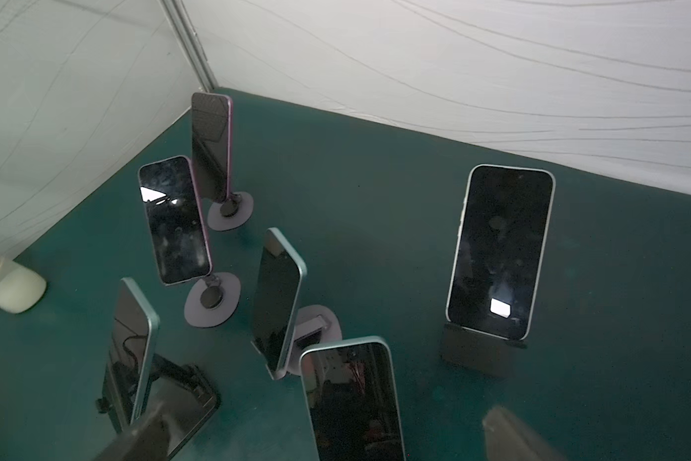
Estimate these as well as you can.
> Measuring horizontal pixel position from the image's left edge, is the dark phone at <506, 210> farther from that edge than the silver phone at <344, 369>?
yes
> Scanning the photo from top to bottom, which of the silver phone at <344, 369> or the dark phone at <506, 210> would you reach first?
the dark phone
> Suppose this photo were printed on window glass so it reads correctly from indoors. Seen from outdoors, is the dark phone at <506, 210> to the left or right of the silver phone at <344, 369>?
left
